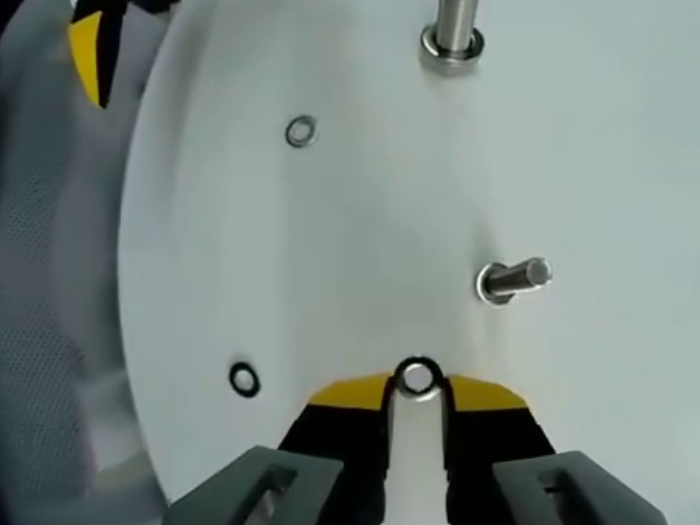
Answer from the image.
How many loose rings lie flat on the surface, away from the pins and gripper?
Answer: Two rings
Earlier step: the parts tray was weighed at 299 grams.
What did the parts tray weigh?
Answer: The parts tray weighed 299 grams.
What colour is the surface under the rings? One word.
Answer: White
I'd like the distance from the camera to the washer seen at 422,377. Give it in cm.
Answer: 12.8 cm
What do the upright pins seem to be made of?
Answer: They seem to be made of shiny metal.
